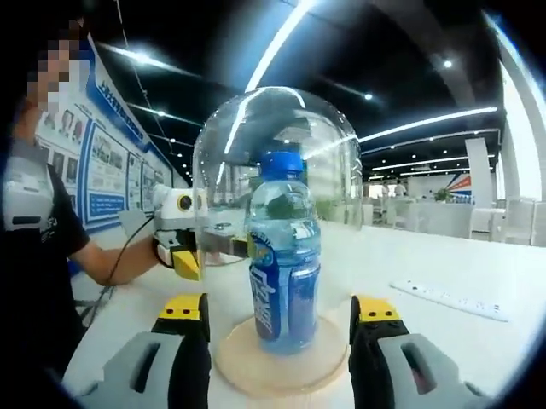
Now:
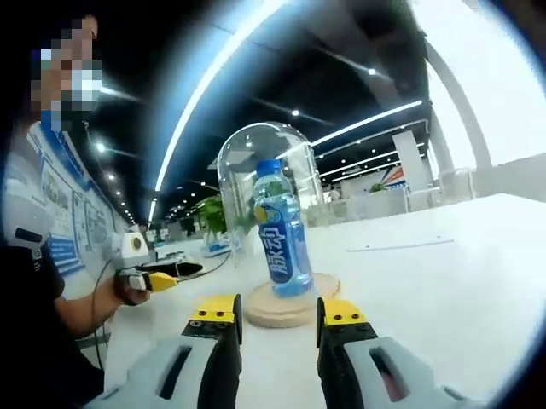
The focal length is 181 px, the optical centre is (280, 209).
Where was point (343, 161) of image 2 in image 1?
[413, 156]
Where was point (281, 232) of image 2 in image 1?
[270, 282]
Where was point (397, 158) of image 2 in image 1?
[466, 165]
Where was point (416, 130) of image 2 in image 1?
[489, 139]
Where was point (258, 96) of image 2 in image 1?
[324, 75]
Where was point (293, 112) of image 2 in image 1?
[365, 96]
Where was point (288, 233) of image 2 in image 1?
[283, 287]
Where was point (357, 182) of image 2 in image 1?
[424, 181]
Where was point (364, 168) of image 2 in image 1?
[433, 168]
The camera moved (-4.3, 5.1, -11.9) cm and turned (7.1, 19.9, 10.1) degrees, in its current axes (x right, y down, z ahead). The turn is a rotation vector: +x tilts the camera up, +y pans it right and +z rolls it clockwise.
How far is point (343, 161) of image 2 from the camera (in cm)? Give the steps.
Same point in image 1: (413, 156)
Lens distortion: too large to triangulate
Depth: about 515.0 cm
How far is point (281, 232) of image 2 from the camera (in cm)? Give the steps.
Same point in image 1: (270, 282)
Lens distortion: small
With the camera's turn undone = (270, 282) rotated by (-7.1, -19.9, -10.1) degrees = (218, 323)
Parallax in y = 323 - 232 = 91 px
Pixels from centre = 323 - 209 = 114 px
Depth = (focal length * move down - pixels from centre * move ahead) / parallax = (181 * 5.1 - 114 * (-11.9)) / 91 = (923.1 - (-1356.6)) / 91 = 2279.7 / 91 = 25.1 cm
